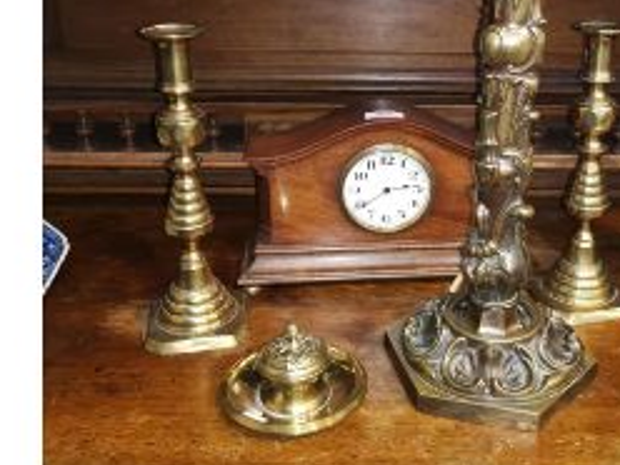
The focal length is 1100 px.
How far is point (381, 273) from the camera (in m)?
1.008
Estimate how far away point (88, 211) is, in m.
1.169
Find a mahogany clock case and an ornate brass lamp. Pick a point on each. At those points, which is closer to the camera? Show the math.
Mahogany clock case: at (318, 198), depth ≈ 98.7 cm
Ornate brass lamp: at (493, 281), depth ≈ 84.5 cm
Compare the depths: 84.5 < 98.7
Closer: ornate brass lamp
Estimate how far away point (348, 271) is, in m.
1.005
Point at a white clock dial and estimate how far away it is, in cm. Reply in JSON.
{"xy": [386, 188], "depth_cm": 98.6}
